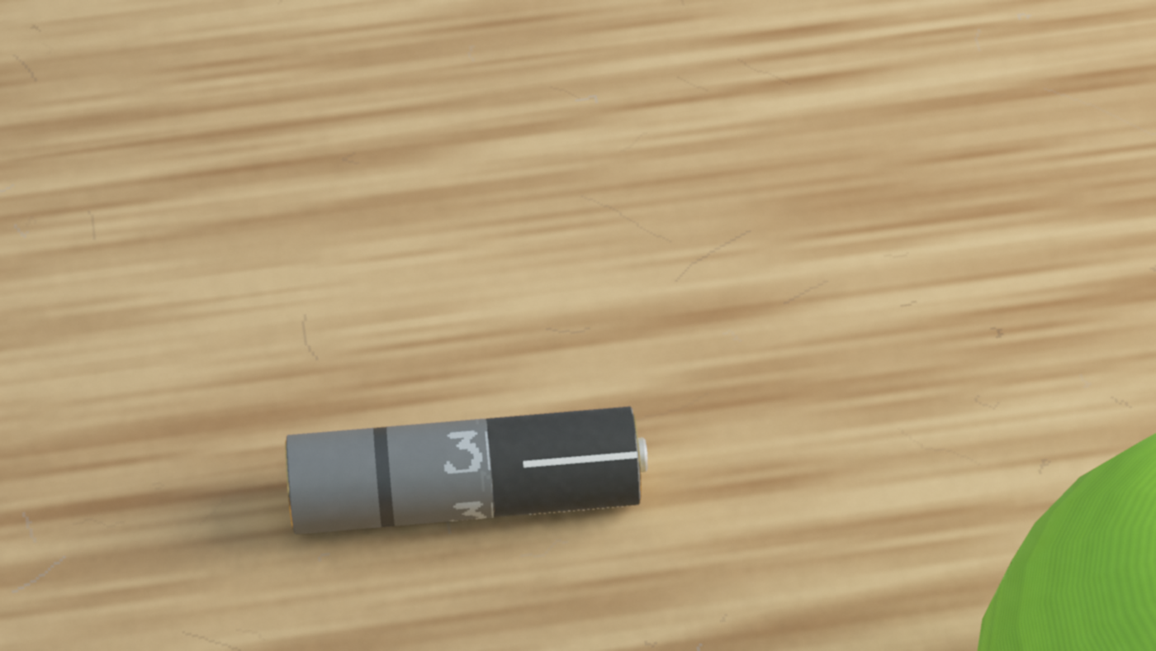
### How much distance lies between the battery seen at (464, 469) and the surface at (1091, 567), point to point? I need it in metres.
0.109 metres

### distance from camera to the surface at (844, 308)? I need it in metres.
0.547 metres

### In this picture, how far from the camera is the surface at (587, 297)? I need it in metres.
0.549 metres

